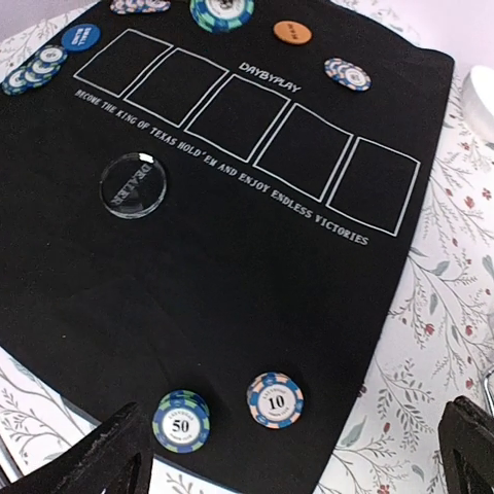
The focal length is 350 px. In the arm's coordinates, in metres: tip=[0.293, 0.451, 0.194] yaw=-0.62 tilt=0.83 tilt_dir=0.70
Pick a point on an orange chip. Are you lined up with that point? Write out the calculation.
Orange chip: at (293, 33)
Where the gripper would land if lowered vertically: (237, 390)
Error right in the image ≈ 0.052 m
Error up in the image ≈ 0.406 m
Image right, in the arm's axes = (cos(yaw), sin(yaw)) = (cos(-0.62), sin(-0.62)) = (0.814, -0.581)
Image up, in the arm's axes = (-sin(yaw), cos(yaw)) = (0.581, 0.814)
Move = error right * image right + error up * image up = 0.052 * (0.814, -0.581) + 0.406 * (0.581, 0.814) = (0.278, 0.300) m
New position = tip + move = (0.293, 0.451) + (0.278, 0.300) = (0.571, 0.751) m
Length of the move = sqrt(0.278^2 + 0.300^2) = 0.409 m
Lined up (within 0.02 m)? 0.409 >= 0.02, so no
